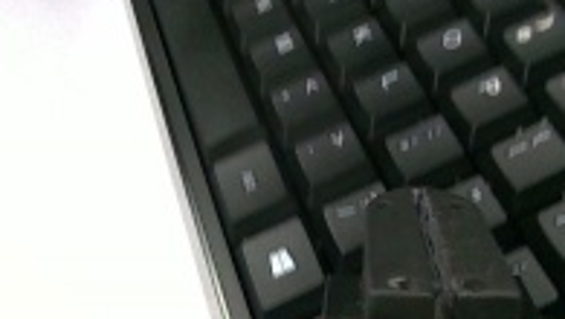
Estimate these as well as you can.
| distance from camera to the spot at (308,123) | 15.2 centimeters |
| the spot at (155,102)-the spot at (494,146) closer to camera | the spot at (494,146) |
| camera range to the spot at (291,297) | 12.8 centimeters |
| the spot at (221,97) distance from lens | 16.8 centimeters |
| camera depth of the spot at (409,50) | 15.9 centimeters |
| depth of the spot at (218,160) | 15.6 centimeters |
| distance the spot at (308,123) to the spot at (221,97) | 2.8 centimeters |
